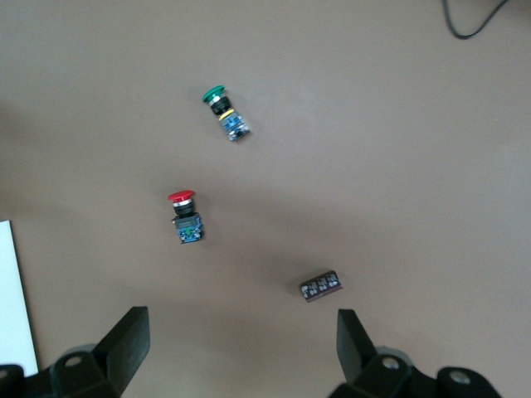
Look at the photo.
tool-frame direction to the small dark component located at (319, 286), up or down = down
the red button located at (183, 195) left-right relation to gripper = left
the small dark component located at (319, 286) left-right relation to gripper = right
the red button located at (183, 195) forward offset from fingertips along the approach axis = 33.1 centimeters
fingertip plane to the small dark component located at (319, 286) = 33.0 centimeters
